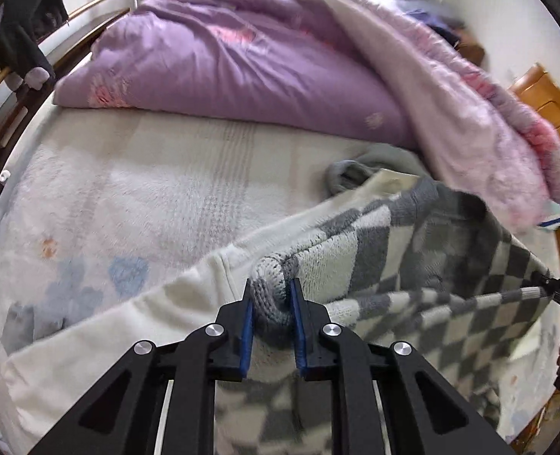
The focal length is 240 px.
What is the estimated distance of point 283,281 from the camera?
120mm

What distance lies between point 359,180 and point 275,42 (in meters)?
0.31

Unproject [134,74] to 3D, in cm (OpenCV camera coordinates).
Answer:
(-23.5, -25.1, 26.3)

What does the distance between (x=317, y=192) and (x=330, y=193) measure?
0.02 metres

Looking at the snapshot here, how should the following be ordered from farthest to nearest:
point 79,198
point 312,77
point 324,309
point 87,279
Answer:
point 312,77, point 79,198, point 87,279, point 324,309

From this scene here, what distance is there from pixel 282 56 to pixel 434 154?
12.57 inches

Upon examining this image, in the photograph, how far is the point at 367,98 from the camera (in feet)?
1.06

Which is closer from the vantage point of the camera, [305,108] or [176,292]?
[176,292]

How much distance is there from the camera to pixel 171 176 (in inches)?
10.97

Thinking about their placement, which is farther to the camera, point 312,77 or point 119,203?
point 312,77

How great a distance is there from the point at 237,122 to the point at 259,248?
0.20m

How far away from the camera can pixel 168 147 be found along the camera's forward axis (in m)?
0.29

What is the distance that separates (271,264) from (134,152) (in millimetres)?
292

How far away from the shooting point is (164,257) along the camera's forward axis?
23.9cm

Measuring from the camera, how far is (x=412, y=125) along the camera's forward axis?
337 mm

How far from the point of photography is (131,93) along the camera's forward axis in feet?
0.90

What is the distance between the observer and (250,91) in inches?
11.62

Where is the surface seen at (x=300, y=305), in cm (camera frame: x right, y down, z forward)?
(0.9, 3.4, 9.8)

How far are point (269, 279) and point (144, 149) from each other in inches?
11.53

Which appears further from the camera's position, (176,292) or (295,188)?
(295,188)

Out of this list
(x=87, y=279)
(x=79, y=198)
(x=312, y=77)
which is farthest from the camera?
(x=312, y=77)

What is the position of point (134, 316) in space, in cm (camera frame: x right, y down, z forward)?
(-15.7, 9.8, 20.4)

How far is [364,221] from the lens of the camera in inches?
6.93
